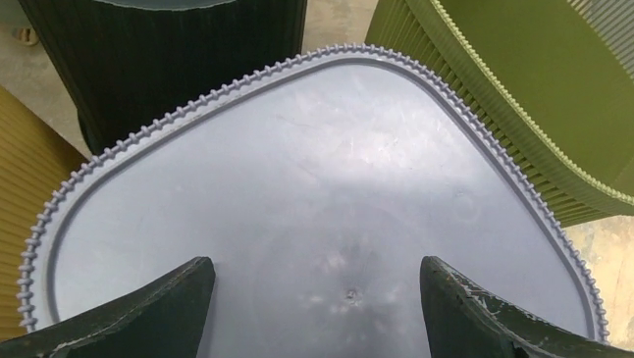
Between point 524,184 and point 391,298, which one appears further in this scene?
point 524,184

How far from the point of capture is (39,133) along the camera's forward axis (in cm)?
27.6

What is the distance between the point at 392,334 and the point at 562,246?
0.090 metres

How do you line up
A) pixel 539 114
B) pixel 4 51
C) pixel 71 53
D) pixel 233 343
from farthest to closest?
pixel 4 51 → pixel 539 114 → pixel 71 53 → pixel 233 343

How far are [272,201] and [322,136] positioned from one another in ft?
0.120

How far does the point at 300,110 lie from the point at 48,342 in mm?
132

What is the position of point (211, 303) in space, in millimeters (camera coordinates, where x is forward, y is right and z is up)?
(154, -38, -45)

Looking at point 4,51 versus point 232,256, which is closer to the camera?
point 232,256

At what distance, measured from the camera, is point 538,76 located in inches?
16.60

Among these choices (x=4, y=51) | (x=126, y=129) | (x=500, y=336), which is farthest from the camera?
(x=4, y=51)

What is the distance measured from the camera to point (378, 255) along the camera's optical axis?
0.171 metres

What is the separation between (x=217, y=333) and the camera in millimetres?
151

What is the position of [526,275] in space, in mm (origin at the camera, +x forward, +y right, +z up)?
(179, 92, -42)

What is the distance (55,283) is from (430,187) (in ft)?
0.486

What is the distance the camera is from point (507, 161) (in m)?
0.194

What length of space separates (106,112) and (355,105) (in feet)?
0.707

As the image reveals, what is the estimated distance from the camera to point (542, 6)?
15.23 inches

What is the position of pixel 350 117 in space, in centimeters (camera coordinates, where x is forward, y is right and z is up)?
(18.9, 1.5, 2.7)

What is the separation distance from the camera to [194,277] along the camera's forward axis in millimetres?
126

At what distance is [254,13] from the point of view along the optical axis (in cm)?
24.4

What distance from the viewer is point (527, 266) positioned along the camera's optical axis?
0.591 ft

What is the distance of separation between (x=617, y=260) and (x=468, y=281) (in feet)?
1.830

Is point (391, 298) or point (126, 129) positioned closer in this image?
point (391, 298)
